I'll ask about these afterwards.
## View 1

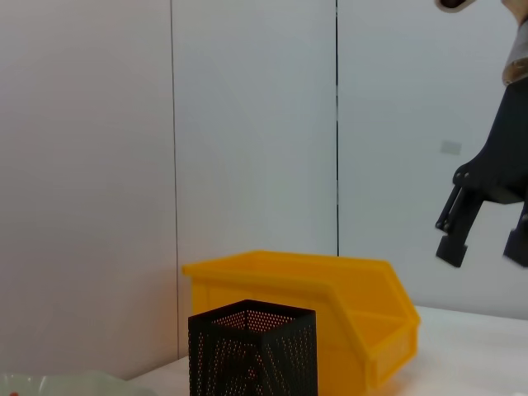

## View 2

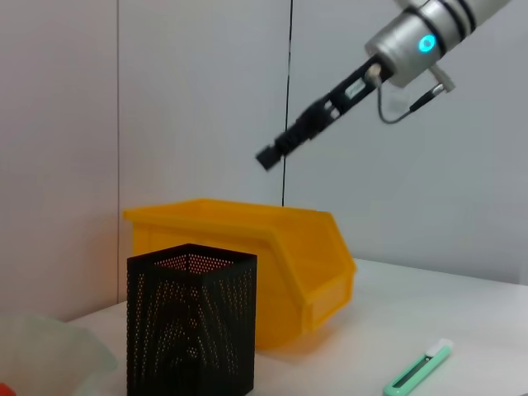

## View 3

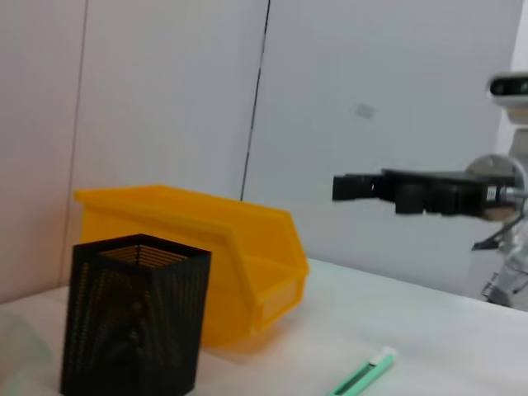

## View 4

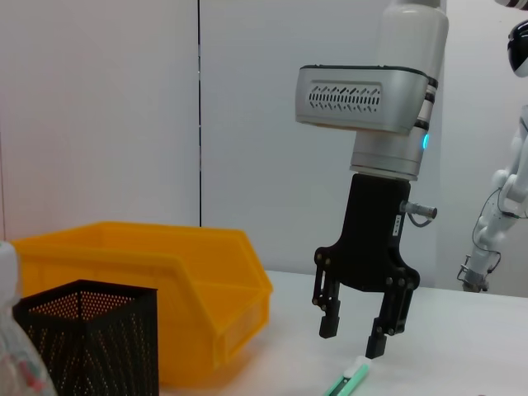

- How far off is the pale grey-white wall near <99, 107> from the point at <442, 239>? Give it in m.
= 2.086
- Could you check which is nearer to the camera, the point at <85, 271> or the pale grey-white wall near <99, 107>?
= point at <85, 271>
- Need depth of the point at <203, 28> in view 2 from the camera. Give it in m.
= 0.696
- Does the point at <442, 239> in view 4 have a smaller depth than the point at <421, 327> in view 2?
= No.
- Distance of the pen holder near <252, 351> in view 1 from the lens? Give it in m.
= 0.339
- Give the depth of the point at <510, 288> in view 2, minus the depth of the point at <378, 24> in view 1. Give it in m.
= -0.144
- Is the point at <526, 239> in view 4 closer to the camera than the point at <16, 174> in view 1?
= No.
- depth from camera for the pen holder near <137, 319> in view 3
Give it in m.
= 0.326
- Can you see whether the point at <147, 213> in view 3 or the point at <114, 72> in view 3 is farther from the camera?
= point at <114, 72> in view 3
